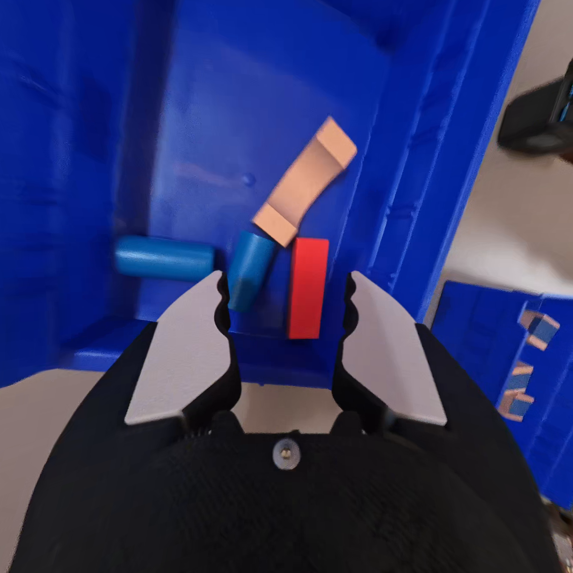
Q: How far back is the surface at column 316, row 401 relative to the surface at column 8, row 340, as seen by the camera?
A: 15.4 cm
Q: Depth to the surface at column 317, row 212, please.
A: 21.3 cm
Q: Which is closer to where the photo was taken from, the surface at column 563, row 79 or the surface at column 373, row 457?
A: the surface at column 373, row 457
